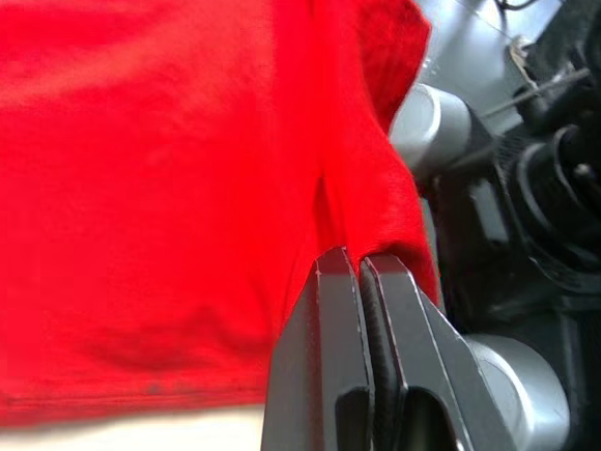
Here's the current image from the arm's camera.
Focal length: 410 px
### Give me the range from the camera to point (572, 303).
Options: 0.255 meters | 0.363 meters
0.255 meters

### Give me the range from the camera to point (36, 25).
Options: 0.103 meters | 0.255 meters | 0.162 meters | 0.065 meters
0.162 meters

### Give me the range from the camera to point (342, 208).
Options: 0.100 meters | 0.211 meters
0.100 meters

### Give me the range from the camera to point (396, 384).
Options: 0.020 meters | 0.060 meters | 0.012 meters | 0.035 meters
0.060 meters

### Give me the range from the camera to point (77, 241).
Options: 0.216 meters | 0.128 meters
0.128 meters

